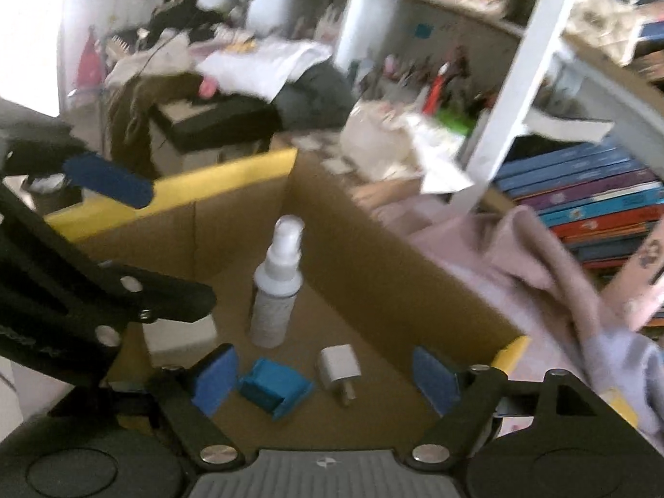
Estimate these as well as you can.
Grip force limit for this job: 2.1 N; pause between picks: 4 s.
How much distance separates the camera from the plug at pixel column 338, row 370? No need to be exact.
Approximately 26 cm.
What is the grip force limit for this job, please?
2.1 N
How broad is the blue packet at pixel column 275, row 387? No need to be exact.
Approximately 4 cm.
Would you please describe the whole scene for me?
An open cardboard box with yellow edges holds a few small items, with parts of a black gripper in front of it. Behind it is a cluttered room with piles of fabric, a pinkish blanket and shelves with a stack of books.
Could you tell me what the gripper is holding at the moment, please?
Nothing; it appears to be empty.
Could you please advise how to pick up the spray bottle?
Grip its body gently, keeping it upright.
